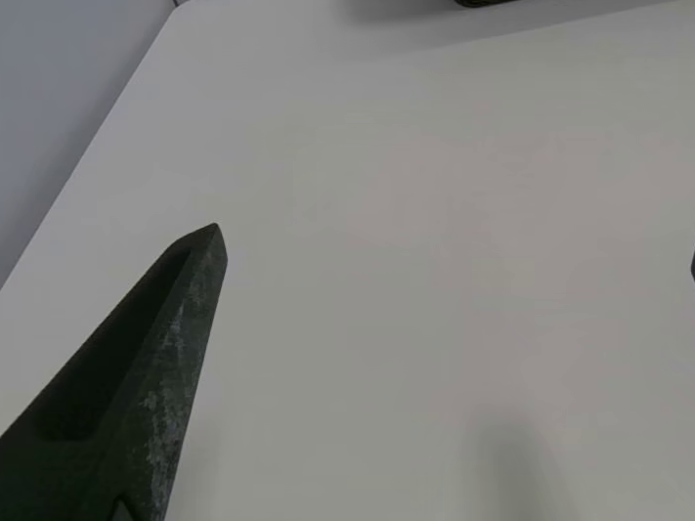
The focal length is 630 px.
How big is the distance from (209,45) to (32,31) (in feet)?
0.439

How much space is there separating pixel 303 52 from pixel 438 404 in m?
0.319

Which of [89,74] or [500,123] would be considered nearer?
[500,123]

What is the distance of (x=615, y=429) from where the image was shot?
188 mm

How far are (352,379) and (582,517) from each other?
0.302 ft

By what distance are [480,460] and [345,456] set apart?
0.147ft

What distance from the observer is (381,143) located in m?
0.342

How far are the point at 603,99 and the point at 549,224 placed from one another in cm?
10.0

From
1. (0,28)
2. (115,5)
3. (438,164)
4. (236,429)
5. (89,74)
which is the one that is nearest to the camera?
(236,429)

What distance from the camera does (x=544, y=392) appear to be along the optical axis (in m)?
0.204

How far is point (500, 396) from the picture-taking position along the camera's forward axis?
20.8cm

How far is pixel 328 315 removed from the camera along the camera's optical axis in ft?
0.848

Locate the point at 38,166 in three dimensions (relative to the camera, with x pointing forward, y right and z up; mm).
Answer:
(402, -186, 57)

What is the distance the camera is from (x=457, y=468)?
194mm

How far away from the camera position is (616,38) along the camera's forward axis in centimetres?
35.9

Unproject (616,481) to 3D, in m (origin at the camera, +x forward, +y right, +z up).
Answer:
(0.176, 0.079, -0.065)

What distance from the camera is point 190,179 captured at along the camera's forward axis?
1.203ft

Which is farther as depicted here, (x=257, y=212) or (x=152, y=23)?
(x=152, y=23)

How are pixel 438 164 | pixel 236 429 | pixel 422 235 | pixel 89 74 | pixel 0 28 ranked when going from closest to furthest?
pixel 236 429 → pixel 422 235 → pixel 438 164 → pixel 0 28 → pixel 89 74

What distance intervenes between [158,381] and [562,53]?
341 mm

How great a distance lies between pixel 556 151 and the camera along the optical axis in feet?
0.969

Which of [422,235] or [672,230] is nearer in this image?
[672,230]

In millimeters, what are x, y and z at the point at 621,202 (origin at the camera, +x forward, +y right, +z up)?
(258, 116, 25)
